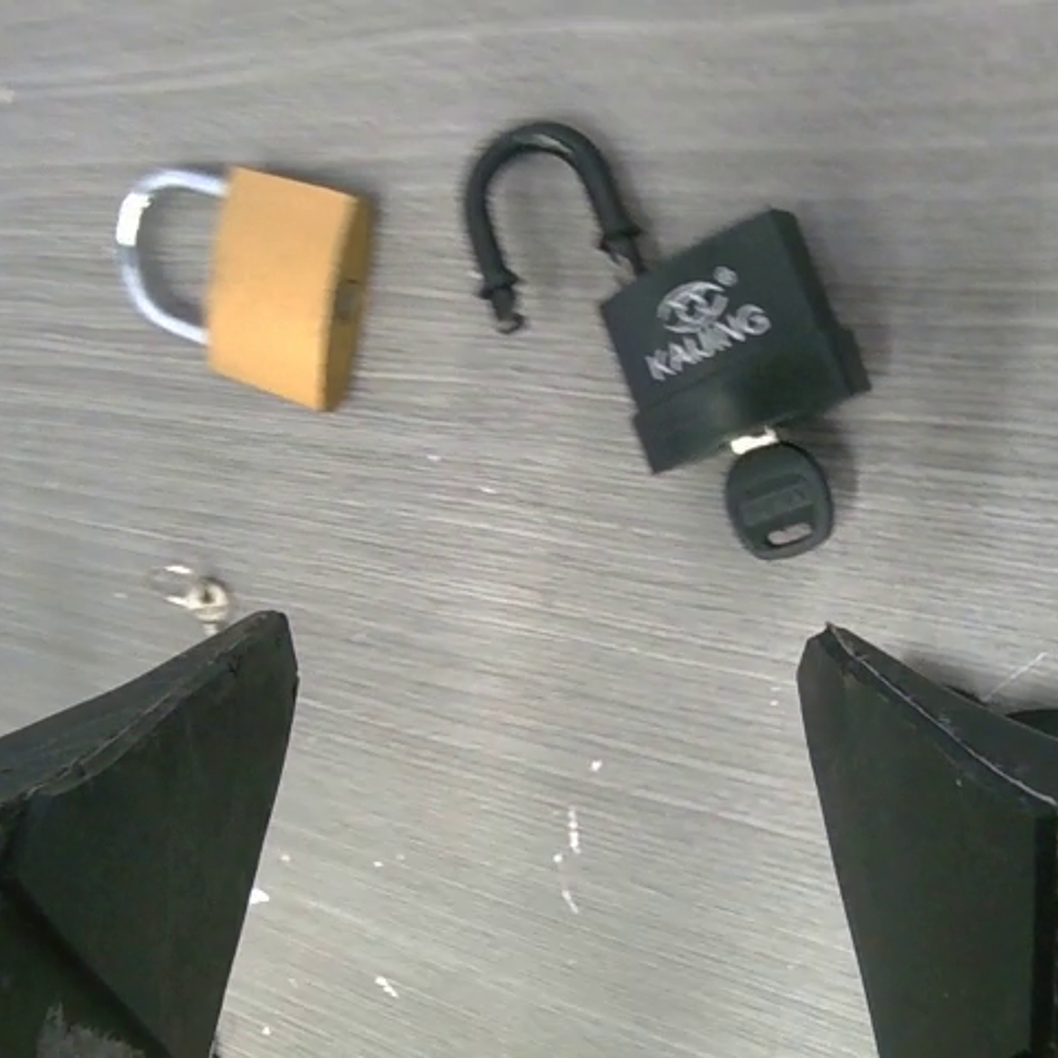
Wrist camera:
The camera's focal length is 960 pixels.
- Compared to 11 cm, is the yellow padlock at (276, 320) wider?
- no
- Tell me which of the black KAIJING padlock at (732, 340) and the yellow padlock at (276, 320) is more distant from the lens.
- the yellow padlock
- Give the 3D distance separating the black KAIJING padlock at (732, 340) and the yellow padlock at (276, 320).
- 14.9 cm
